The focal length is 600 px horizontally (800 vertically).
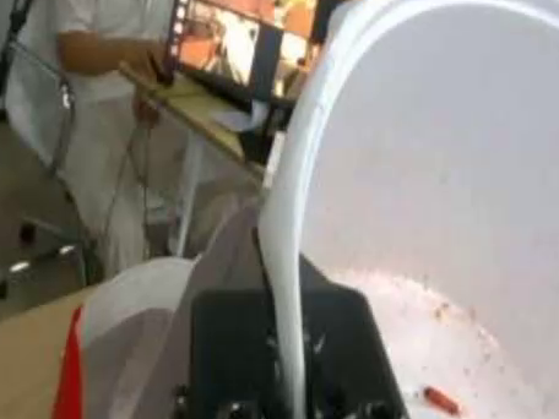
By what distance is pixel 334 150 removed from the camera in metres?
0.198

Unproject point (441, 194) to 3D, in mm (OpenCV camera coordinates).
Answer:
(59, -4, 229)

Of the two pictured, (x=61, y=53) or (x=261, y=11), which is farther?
(x=61, y=53)

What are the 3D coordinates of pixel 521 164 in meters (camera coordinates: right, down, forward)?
(0.085, -0.011, 0.225)

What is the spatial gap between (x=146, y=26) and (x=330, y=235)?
1.939m

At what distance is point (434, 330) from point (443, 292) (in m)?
0.014

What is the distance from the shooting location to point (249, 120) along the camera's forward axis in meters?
1.619

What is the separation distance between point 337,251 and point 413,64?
5.6cm

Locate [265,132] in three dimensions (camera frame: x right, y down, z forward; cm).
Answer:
(-4.0, -14.1, 151.0)

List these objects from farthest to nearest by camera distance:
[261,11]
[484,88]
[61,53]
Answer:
[61,53]
[261,11]
[484,88]

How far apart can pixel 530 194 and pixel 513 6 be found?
54 millimetres

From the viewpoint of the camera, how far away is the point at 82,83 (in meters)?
1.853

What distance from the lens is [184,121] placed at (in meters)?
1.526

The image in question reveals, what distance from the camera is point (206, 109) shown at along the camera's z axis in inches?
62.70

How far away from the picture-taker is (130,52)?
1710mm

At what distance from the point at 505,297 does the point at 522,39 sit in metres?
0.076

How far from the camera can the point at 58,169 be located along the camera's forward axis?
1.854 m

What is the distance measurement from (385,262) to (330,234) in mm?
29

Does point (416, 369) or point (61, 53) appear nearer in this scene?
point (416, 369)

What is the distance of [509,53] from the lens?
208 mm

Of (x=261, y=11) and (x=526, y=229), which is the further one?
(x=261, y=11)

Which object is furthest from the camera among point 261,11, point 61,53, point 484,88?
point 61,53

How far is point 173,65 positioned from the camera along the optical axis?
138.8 centimetres
